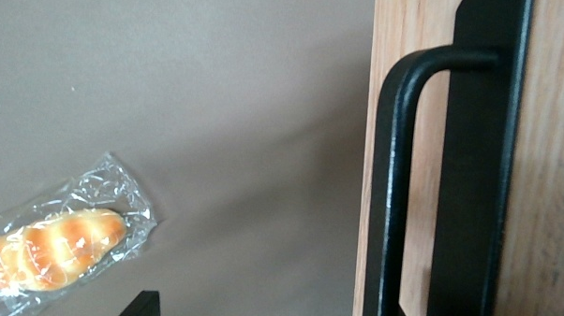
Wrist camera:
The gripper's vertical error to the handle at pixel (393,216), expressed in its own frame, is 4.9 centimetres up.
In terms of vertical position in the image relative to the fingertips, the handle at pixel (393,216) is further up.
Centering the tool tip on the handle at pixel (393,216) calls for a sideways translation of 3.9 centimetres right.
